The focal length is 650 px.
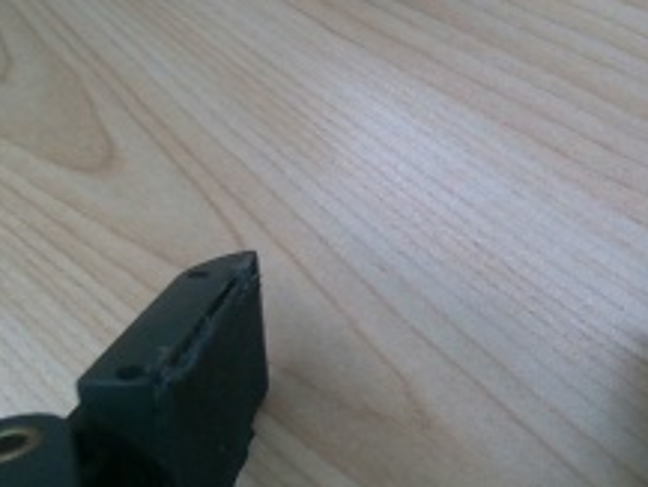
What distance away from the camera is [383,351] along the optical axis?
108mm

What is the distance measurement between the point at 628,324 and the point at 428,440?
3.9 cm

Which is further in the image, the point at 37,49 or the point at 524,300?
the point at 37,49

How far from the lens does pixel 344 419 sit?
10.3cm

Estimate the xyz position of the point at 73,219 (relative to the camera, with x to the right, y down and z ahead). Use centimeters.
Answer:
(-4.6, -0.4, 12.9)

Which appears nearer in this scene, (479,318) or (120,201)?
(479,318)

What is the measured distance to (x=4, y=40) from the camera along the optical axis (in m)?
0.16

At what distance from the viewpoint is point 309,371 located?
0.11 meters

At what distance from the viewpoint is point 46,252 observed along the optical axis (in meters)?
0.13

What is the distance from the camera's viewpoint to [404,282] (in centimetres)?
11.4

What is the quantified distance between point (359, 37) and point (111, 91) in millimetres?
54

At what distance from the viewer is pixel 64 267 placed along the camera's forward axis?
0.407 ft

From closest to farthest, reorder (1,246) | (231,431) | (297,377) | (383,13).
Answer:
(231,431)
(297,377)
(1,246)
(383,13)

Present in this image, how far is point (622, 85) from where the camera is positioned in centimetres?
13.1

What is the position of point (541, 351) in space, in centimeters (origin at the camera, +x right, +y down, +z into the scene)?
(3.6, 1.8, 10.4)

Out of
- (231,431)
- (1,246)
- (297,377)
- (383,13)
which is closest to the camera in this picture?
(231,431)

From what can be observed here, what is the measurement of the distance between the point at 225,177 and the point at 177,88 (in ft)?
0.09

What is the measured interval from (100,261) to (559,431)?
3.34 inches

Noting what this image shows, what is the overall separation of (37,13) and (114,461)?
13.0 centimetres

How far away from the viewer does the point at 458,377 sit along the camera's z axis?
104 millimetres

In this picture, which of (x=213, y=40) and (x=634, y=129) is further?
(x=213, y=40)

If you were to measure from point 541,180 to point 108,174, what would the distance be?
8.4 cm

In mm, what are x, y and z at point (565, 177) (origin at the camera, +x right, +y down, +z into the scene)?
(47, -13, 120)
